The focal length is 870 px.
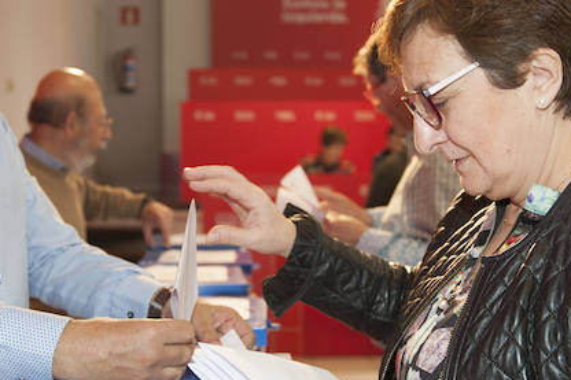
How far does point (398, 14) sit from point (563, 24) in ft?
0.76

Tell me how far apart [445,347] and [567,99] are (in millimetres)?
360

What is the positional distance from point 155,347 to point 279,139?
9617 millimetres

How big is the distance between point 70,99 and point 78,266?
2.54 meters

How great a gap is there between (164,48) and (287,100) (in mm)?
2855

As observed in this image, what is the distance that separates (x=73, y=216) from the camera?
4.08m

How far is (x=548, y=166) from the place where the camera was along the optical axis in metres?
1.16

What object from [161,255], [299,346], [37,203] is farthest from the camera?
[299,346]

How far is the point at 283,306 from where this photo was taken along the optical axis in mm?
1629

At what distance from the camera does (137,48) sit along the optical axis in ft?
44.5

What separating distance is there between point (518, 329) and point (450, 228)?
45 centimetres

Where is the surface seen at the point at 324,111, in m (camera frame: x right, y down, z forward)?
(0.47, -0.95, 10.66)

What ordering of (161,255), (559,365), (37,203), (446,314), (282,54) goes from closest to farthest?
(559,365) < (446,314) < (37,203) < (161,255) < (282,54)

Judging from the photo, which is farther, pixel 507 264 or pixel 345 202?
pixel 345 202

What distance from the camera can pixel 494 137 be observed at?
114 centimetres

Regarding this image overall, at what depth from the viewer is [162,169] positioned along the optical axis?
43.2ft

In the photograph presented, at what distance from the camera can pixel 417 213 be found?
2.88 m

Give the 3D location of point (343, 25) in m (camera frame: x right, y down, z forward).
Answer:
(0.86, -2.44, 13.01)

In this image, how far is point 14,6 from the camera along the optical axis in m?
6.90

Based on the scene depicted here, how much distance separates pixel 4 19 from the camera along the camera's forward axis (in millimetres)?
6607

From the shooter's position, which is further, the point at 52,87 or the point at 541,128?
the point at 52,87

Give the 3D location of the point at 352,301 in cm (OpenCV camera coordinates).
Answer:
(12, 20, 161)
